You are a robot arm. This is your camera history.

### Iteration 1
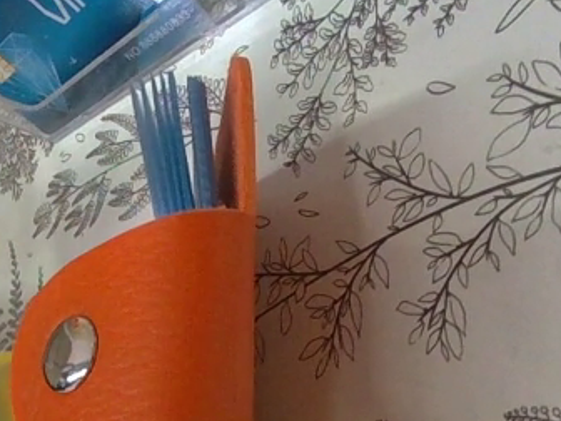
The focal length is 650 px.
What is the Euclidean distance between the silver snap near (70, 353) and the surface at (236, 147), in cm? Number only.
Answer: 3.8

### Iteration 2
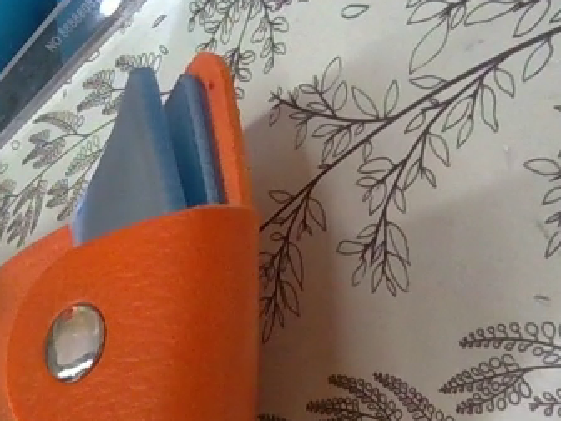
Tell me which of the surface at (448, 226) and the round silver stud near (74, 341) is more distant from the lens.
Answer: surface at (448, 226)
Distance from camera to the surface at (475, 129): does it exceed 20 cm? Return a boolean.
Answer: False

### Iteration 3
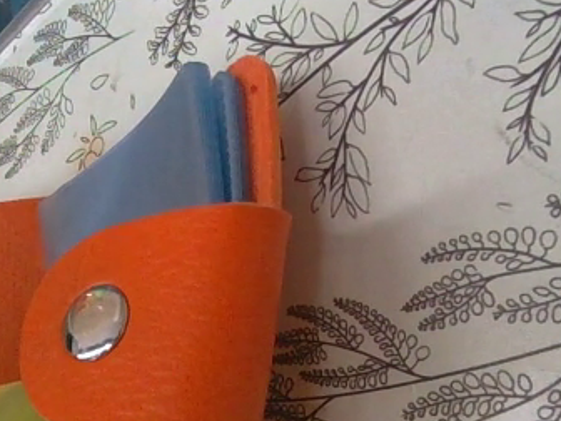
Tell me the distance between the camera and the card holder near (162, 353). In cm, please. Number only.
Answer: 7.5
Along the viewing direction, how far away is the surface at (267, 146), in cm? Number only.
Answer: 9.6
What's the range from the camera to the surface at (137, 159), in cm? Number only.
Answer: 10.9
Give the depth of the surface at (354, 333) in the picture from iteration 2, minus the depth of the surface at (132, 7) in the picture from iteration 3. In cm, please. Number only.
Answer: -3.7
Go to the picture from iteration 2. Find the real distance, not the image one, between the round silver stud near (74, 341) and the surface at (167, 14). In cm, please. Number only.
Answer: 10.3

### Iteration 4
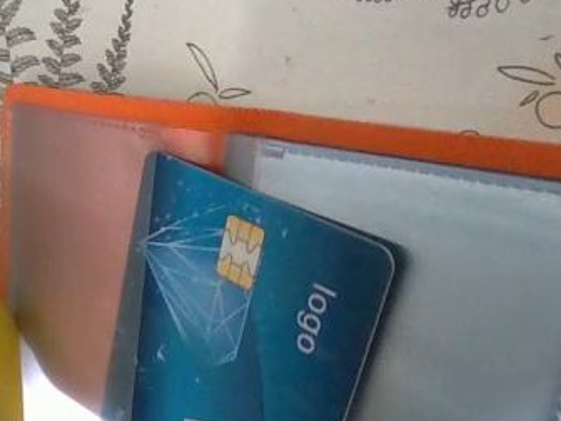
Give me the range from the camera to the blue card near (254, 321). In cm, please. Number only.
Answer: 11.5
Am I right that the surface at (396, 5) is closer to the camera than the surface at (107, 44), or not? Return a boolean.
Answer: True
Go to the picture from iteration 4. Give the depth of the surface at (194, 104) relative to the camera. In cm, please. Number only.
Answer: 12.9
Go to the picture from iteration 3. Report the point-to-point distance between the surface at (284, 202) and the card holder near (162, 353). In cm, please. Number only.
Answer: 4.6
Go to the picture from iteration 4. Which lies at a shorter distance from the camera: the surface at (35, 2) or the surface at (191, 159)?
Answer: surface at (191, 159)
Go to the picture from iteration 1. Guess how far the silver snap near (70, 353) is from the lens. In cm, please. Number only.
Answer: 7.5
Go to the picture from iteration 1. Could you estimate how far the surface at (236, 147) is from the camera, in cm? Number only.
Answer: 9.6
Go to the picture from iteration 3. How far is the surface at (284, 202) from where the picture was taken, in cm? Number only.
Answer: 11.5
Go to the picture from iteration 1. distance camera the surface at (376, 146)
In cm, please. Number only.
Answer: 13.6
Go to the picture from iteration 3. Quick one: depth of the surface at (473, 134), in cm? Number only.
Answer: 9.6
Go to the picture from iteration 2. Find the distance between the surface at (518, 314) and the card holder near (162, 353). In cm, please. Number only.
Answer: 5.2
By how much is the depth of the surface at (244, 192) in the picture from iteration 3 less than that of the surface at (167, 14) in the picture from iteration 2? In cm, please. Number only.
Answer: 6.5
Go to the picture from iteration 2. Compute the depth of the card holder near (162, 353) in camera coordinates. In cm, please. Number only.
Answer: 7.1
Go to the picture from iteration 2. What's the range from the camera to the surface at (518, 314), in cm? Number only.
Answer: 9.4
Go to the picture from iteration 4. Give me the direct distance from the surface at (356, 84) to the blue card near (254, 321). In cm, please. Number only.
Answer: 4.4
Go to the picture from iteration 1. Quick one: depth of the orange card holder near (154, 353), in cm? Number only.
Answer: 7.2
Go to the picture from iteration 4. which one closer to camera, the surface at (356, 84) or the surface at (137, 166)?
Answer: surface at (356, 84)
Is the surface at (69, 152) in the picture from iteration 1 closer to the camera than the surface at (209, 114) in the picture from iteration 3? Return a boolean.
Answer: False
